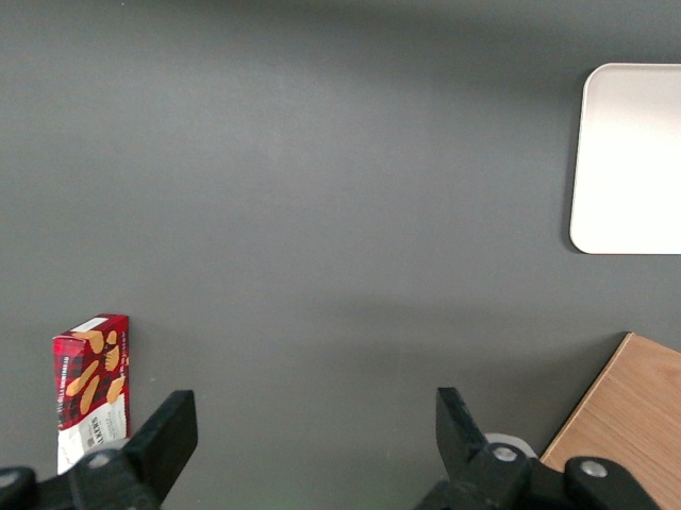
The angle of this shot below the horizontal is 81 degrees.
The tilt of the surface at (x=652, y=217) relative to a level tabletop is 0 degrees.
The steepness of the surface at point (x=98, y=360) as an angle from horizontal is 82 degrees.
